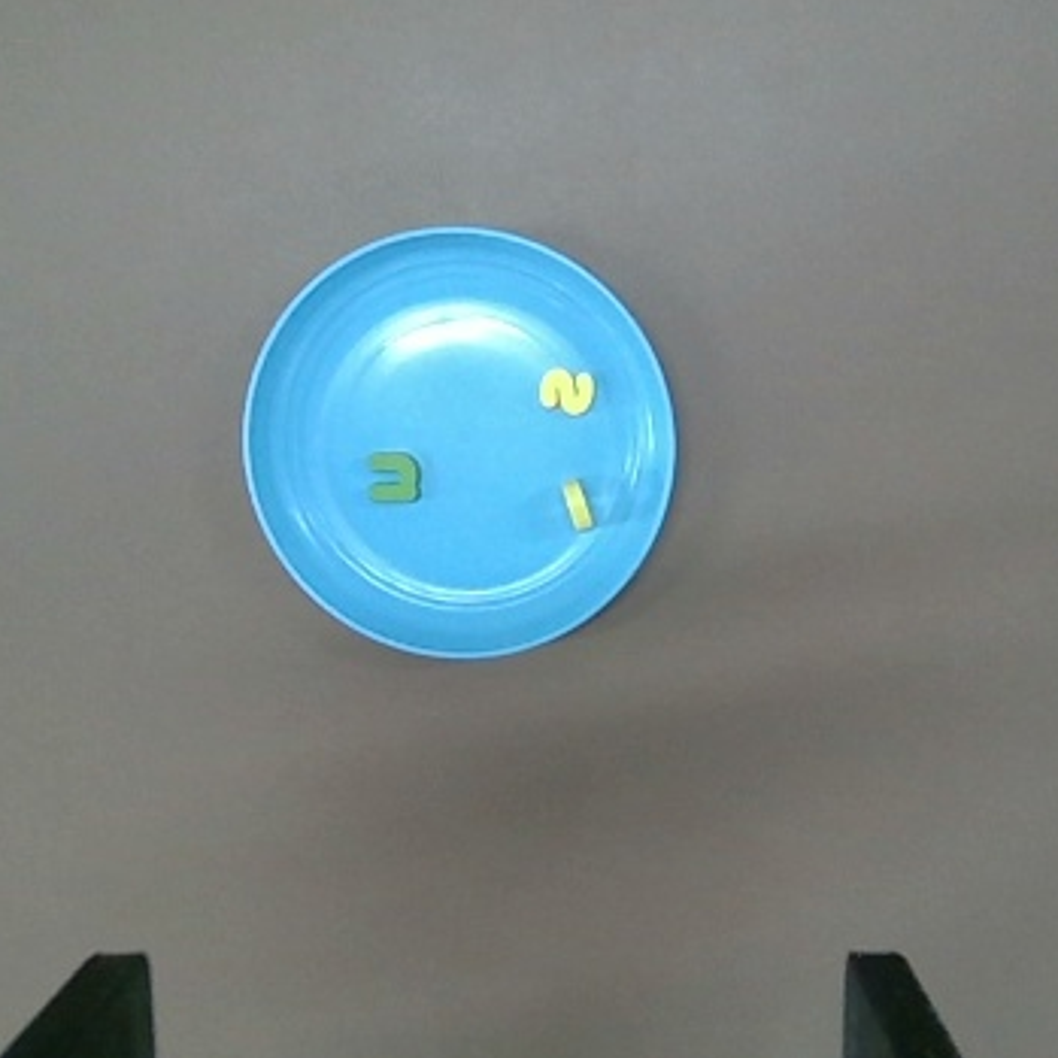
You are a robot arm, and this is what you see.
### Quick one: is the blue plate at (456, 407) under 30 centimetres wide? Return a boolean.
True

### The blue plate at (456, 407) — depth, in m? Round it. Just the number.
0.55

